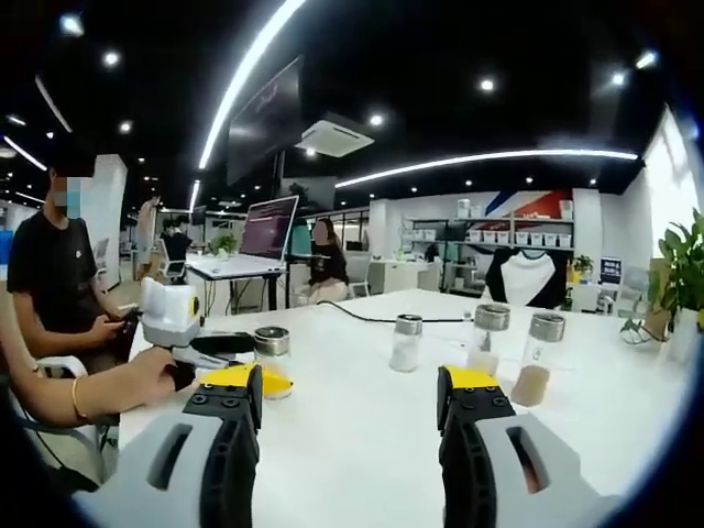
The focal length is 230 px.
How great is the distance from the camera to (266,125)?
68.3 cm

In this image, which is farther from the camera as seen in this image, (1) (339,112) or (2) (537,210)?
(2) (537,210)

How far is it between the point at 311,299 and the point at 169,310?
1746mm

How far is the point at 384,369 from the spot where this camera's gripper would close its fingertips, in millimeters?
268

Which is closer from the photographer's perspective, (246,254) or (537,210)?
(246,254)

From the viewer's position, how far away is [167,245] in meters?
2.60

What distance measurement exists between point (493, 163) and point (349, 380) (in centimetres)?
518.2

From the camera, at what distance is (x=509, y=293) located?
0.94 metres

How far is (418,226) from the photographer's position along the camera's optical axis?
559.6 centimetres

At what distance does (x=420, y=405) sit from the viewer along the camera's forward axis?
254mm

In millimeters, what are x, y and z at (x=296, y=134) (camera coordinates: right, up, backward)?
(-157, 379, -592)

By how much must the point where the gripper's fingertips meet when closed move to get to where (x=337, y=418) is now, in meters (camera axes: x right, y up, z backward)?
(-0.026, -0.127, -0.101)

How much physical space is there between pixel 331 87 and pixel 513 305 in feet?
9.33

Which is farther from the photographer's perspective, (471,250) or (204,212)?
(471,250)

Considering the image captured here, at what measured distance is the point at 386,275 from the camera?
363.3 cm

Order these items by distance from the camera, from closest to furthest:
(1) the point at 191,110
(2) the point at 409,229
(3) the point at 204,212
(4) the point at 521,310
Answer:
(4) the point at 521,310 < (1) the point at 191,110 < (3) the point at 204,212 < (2) the point at 409,229

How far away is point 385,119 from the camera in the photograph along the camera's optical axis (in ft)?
9.56

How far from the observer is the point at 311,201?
1985 millimetres

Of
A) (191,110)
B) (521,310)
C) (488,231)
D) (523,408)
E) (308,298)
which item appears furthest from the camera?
(488,231)

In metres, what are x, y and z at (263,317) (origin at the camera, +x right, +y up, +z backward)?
(-0.234, -0.145, -0.587)

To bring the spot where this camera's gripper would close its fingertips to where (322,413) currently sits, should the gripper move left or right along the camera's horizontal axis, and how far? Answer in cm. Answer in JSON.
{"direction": "left", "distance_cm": 4.4}

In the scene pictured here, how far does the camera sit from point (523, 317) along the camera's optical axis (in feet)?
2.06

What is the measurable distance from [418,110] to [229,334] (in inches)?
134.18

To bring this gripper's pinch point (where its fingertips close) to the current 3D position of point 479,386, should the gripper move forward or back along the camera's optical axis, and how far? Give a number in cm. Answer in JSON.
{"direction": "back", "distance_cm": 5.0}

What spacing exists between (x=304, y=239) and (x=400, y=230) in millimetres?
4197

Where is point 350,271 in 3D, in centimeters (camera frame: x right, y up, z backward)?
(0.6, -8.3, -265.4)

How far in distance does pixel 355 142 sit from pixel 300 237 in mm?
2074
